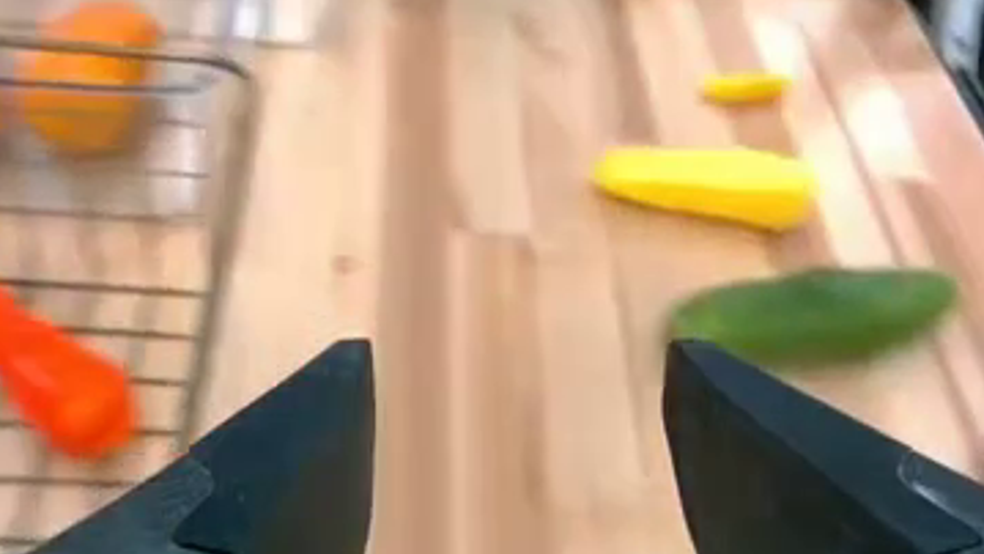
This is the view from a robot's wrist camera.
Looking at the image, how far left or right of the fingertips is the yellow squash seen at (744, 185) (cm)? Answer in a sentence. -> The left/right gap between the gripper fingers and the yellow squash seen at (744, 185) measures 15.8 cm right.
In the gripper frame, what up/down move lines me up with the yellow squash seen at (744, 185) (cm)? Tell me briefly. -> Go 8.9 cm down.
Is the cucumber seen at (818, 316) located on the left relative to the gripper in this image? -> No
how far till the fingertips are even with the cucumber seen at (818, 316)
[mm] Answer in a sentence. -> Moving straight along its axis, the tool tip reaches the level of the cucumber seen at (818, 316) after 300 mm.
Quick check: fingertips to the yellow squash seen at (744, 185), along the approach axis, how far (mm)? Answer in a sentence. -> The forward distance from the fingertips along the gripper's axis to the yellow squash seen at (744, 185) is 376 mm.
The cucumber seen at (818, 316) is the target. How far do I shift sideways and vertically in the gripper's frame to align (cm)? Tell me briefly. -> It's 17.6 cm right and 13.3 cm down.
